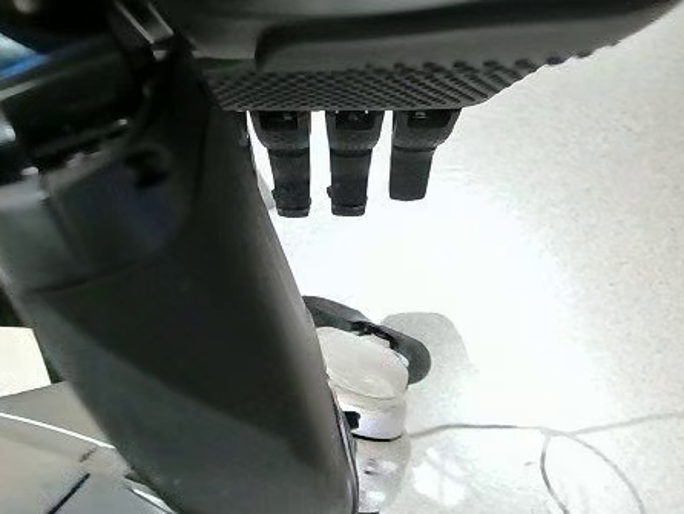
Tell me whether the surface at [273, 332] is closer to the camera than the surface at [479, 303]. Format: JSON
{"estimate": true}
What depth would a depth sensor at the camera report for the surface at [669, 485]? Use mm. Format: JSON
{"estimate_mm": 595}
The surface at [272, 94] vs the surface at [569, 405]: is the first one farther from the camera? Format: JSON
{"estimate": false}
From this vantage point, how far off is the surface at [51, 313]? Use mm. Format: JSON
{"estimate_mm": 47}
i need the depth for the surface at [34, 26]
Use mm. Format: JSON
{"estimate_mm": 42}
